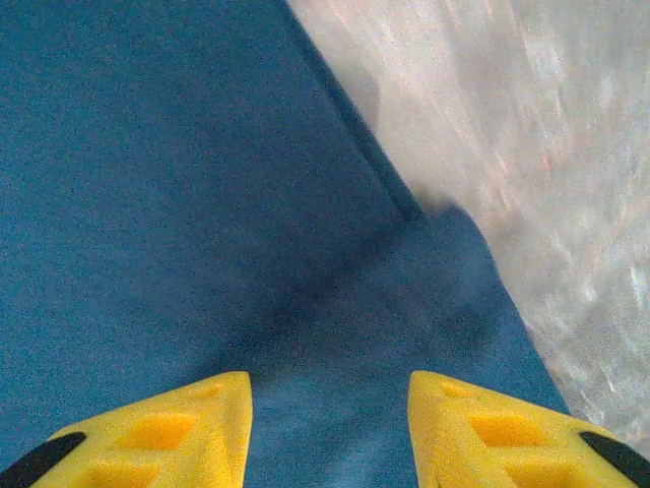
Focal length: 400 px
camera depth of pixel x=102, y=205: 3.8 in
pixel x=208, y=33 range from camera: 3.4 in
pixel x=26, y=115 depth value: 3.5 in
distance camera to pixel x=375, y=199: 3.8 in
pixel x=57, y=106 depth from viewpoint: 3.5 in
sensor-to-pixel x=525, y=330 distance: 4.3 in
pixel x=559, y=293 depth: 4.2 in
